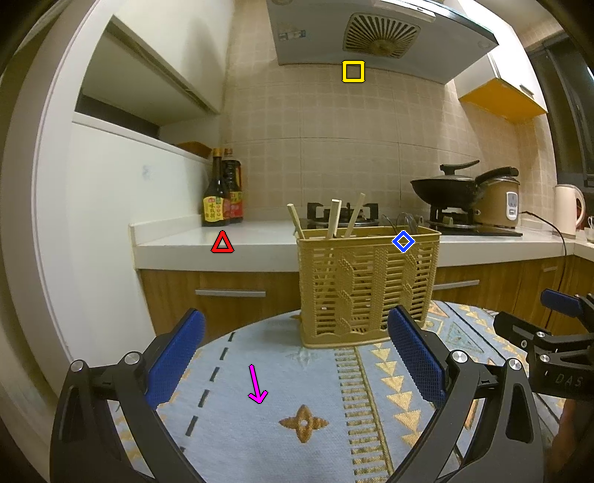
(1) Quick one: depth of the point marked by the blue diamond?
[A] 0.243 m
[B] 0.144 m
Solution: A
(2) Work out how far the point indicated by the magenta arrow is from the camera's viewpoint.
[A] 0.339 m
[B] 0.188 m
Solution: B
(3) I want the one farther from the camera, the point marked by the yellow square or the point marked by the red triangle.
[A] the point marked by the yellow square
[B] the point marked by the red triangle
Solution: A
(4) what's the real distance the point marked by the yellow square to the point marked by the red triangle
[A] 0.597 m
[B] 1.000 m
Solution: B
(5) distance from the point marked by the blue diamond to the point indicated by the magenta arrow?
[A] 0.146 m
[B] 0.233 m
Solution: B
